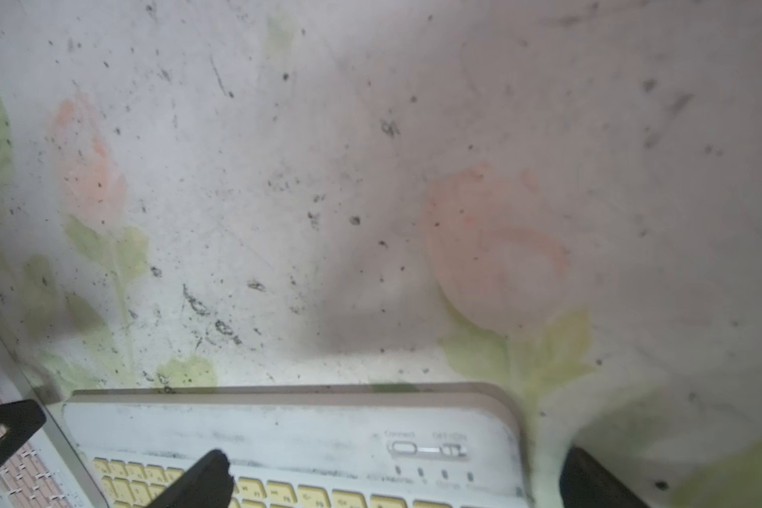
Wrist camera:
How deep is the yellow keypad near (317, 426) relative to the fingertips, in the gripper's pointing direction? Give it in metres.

approximately 0.025 metres

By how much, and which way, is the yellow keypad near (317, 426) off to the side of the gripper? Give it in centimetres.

2.9 centimetres left

